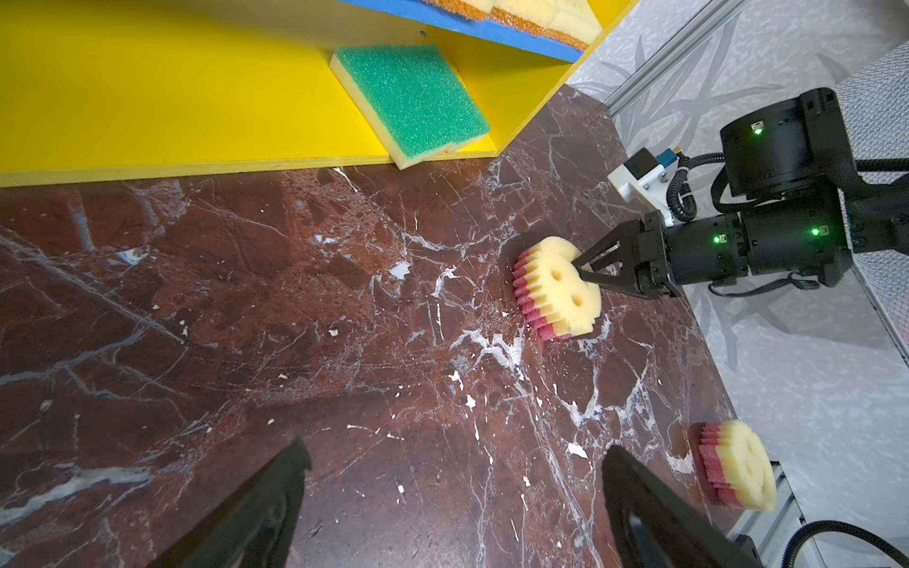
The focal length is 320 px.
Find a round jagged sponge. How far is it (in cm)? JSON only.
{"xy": [560, 304], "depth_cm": 32.5}
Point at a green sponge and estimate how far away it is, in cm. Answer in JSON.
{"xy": [408, 93], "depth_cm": 32.1}
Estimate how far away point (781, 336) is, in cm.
53.9
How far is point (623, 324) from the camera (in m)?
0.443
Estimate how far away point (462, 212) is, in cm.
35.2
